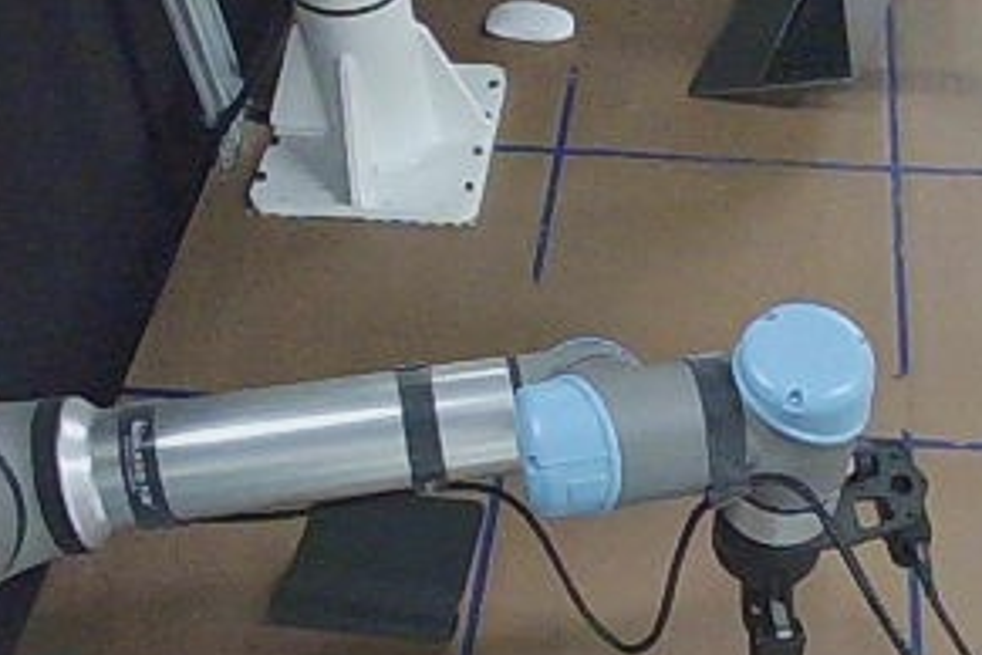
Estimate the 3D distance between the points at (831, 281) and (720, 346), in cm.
15.4
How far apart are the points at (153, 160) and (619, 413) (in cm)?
113.2
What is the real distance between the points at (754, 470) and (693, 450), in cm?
3.9
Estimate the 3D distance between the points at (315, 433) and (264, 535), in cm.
46.8
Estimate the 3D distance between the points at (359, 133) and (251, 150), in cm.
16.0
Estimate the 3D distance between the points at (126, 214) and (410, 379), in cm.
88.9
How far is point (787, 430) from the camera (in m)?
0.659
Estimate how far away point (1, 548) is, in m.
0.666
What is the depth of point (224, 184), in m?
1.446
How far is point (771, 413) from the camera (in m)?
0.655
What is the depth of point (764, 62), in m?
1.529
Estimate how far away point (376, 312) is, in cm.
133.8
